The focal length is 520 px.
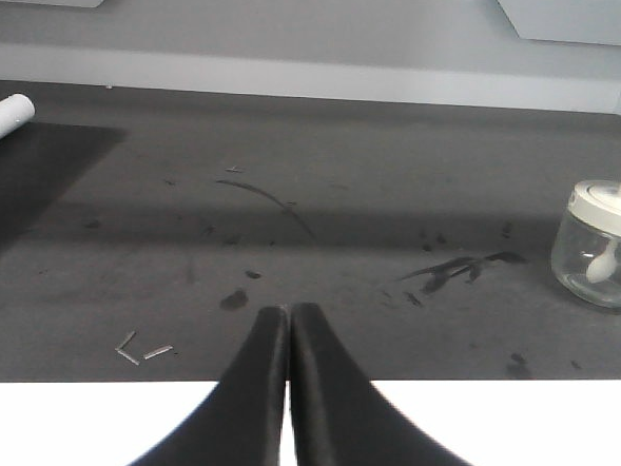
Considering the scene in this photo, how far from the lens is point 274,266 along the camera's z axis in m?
0.437

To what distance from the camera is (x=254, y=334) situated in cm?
10.1

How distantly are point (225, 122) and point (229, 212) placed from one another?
309 mm

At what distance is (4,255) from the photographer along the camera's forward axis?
0.415 m

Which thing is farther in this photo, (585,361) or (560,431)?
(585,361)

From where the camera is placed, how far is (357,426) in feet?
0.237

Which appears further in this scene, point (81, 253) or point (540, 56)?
point (540, 56)

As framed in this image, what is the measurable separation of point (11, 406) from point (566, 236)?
1.331 feet

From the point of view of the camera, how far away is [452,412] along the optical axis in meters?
0.290

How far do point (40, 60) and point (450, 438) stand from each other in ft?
3.016

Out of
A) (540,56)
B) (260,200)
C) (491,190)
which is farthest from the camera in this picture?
(540,56)

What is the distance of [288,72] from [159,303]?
2.204 feet

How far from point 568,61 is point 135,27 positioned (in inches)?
31.47

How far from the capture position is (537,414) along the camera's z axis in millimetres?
296

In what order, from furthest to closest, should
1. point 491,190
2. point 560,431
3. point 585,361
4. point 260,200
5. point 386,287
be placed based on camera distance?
point 491,190 > point 260,200 > point 386,287 > point 585,361 > point 560,431

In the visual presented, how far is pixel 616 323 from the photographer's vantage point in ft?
1.361

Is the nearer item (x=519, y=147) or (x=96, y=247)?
(x=96, y=247)

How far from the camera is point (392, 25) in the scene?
0.925m

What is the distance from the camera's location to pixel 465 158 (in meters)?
0.732

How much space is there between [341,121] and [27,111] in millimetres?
457

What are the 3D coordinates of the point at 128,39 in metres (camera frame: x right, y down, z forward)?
(-0.318, -0.338, 0.888)

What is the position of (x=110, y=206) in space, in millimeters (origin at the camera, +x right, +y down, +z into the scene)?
(-198, -27, 508)

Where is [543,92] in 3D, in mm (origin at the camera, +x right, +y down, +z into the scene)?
(453, -275, 1031)
